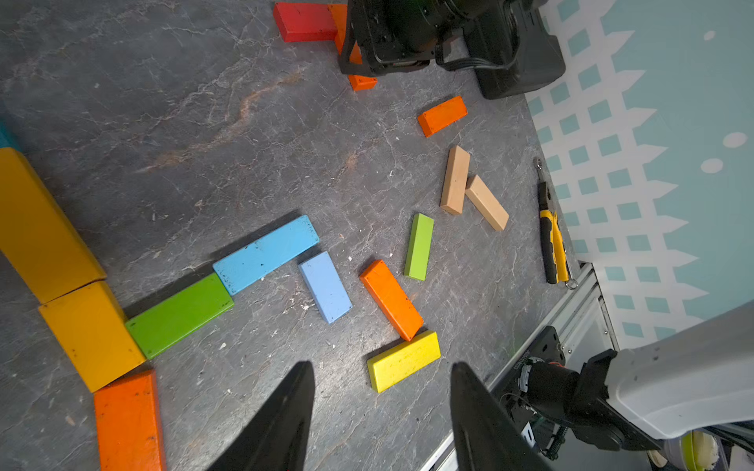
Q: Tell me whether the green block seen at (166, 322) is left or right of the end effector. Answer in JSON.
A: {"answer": "left"}
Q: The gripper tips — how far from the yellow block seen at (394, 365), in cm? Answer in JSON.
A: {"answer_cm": 20.2}
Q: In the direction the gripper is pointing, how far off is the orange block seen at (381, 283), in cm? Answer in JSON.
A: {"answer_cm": 16.7}
